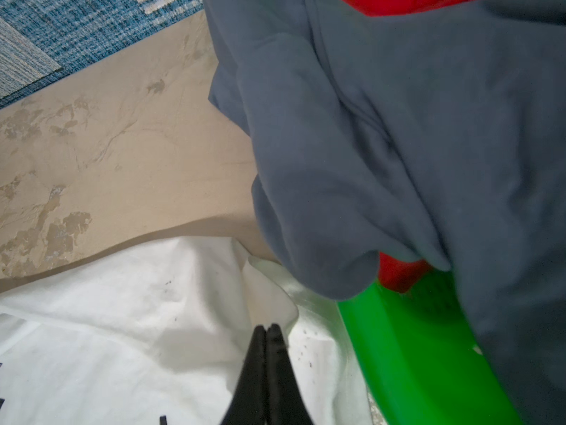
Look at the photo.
How far away does the white cloth seen at 96,331 sit from the point where this was shot? Give it in centimetres. Tell me briefly.
Looks like 20.9cm.
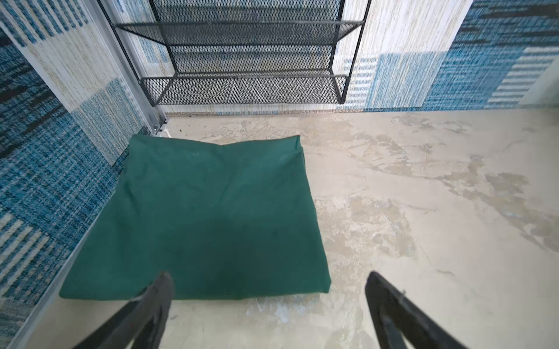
How far away does the dark green t-shirt seen at 212,212 sit from the point where this was shot? Give it in centimetres. Tell me briefly.
Looks like 26.0cm.
